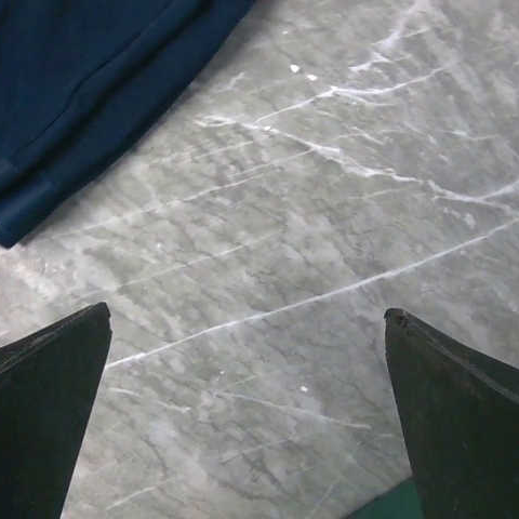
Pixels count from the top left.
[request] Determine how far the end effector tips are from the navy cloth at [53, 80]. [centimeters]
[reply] 15.7 centimeters.
